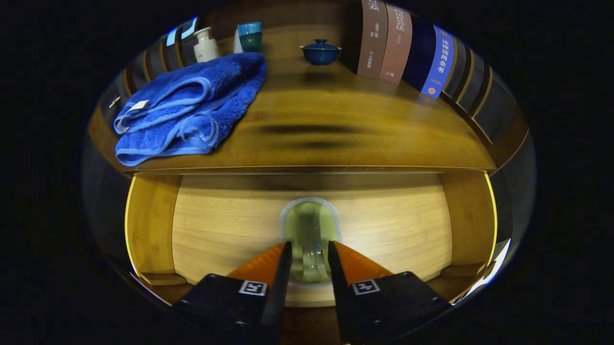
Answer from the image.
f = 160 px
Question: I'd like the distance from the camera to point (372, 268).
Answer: around 8.1 cm

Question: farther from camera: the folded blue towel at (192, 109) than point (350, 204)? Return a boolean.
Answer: false

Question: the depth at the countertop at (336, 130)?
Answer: around 12.2 cm

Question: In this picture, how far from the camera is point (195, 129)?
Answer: around 8.8 cm

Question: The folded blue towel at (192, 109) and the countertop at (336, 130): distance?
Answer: around 12.6 cm

